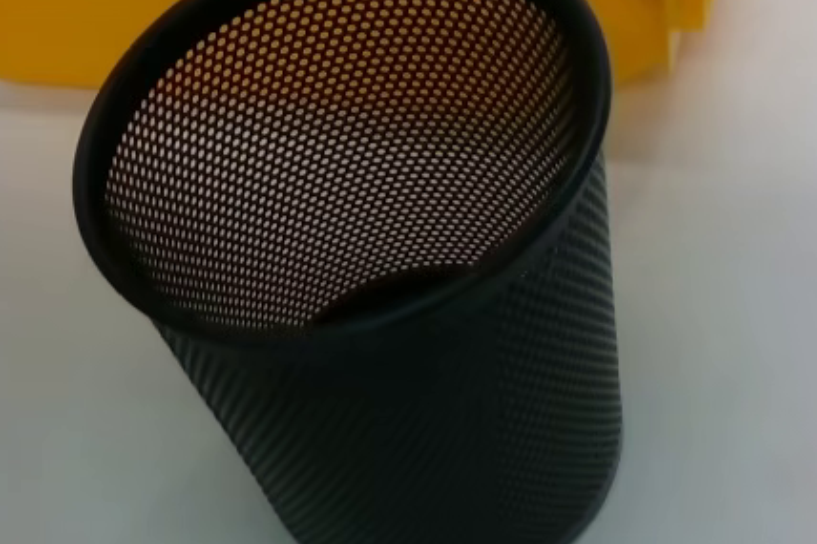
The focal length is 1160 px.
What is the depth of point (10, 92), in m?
0.369
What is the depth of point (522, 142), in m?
0.217
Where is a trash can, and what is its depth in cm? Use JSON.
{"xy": [338, 168], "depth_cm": 24.0}
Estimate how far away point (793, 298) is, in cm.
25.1
